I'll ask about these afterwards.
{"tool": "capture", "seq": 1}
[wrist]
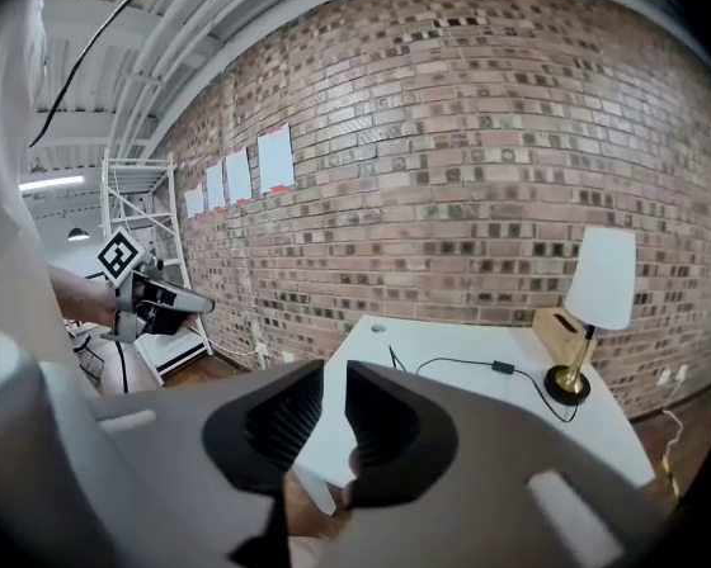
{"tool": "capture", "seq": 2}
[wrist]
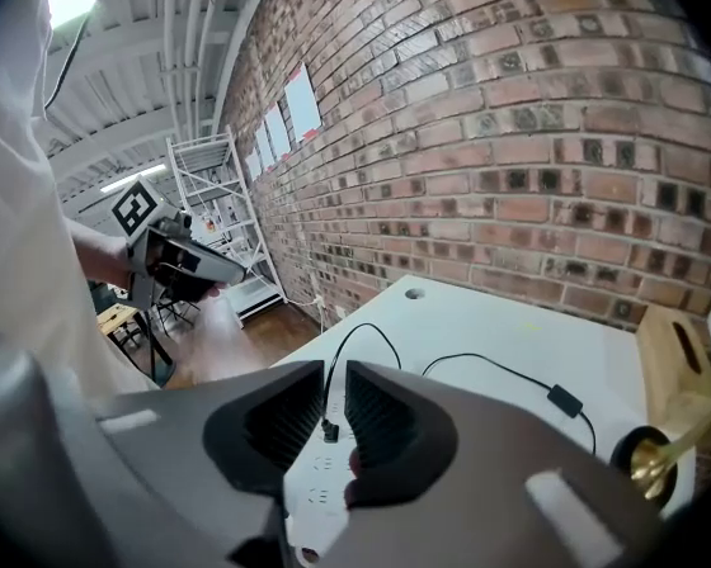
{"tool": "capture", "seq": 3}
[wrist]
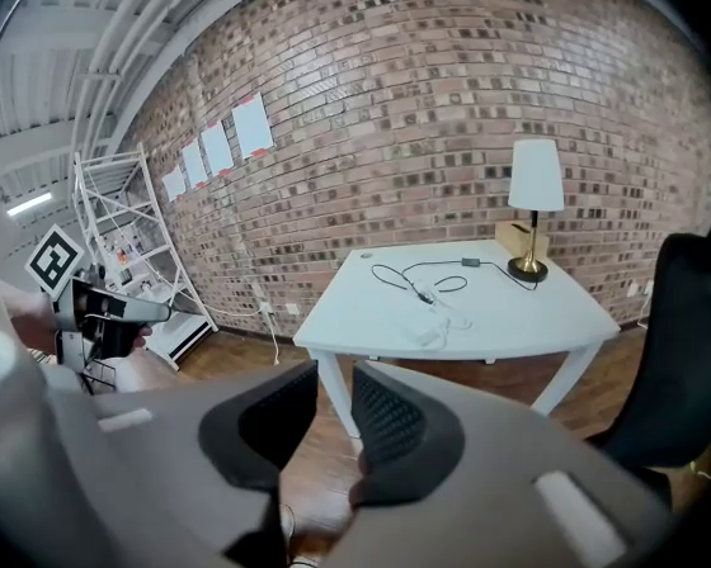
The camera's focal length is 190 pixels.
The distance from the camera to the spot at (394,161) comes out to 27.4in.
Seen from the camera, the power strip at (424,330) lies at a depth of 15.3in.
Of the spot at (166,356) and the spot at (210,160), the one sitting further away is the spot at (166,356).
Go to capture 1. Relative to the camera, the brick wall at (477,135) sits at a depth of 18.5in.
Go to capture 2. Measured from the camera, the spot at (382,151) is 19.4in away.
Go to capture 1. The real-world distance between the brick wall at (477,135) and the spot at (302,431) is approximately 31.8in.
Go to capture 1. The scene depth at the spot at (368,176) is 25.3in.
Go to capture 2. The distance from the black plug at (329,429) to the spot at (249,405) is 9.8in.
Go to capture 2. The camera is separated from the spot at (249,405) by 2.3in.
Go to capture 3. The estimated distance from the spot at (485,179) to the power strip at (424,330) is 27.5in.
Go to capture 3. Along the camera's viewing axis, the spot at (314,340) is 17.6in out.
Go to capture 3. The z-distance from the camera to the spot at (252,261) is 45.3in.
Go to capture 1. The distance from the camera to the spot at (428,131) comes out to 20.5in.
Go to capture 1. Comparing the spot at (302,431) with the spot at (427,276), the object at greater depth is the spot at (427,276).
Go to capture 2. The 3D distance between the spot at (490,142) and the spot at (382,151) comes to 11.8in.
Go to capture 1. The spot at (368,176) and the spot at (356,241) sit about 9.9in from each other.
